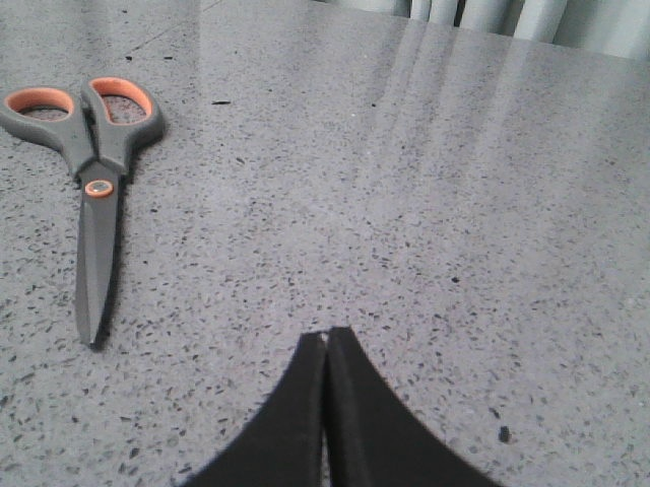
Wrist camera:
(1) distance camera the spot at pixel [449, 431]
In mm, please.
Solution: It's about 153 millimetres away.
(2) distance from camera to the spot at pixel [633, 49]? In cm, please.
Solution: Its depth is about 55.1 centimetres.
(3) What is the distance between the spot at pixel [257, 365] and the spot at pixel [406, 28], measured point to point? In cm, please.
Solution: I'd say 44.0 centimetres.
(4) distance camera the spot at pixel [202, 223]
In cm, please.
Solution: Maybe 21.7 centimetres.
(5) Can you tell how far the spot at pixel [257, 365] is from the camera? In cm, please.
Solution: I'd say 16.2 centimetres.
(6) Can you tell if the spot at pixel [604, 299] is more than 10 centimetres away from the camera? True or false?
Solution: True.
